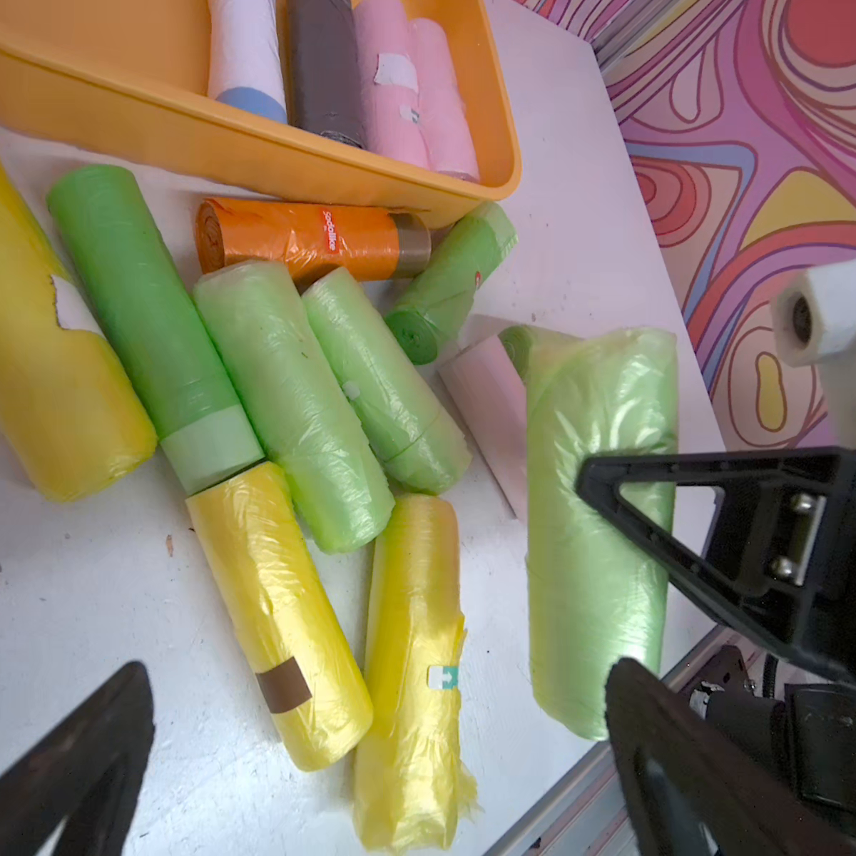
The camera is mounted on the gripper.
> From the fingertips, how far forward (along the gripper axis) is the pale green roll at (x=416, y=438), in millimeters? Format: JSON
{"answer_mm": 181}
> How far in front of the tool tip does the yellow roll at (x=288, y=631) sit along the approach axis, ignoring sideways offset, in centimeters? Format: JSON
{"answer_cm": 9.0}
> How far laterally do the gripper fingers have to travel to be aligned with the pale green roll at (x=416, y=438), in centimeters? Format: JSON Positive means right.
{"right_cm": 2.5}
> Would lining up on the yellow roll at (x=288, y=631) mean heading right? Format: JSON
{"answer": false}
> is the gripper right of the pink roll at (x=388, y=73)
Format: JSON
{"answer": false}
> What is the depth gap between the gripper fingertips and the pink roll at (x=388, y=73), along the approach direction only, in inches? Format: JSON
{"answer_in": 13.3}
